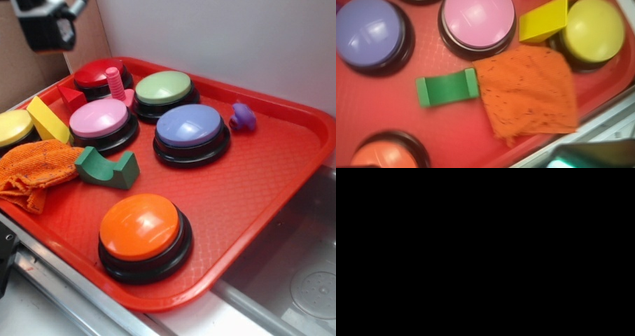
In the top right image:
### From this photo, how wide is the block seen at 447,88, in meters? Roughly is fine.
0.03

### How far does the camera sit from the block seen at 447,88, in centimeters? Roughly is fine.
22

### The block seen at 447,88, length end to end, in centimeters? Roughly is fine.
6

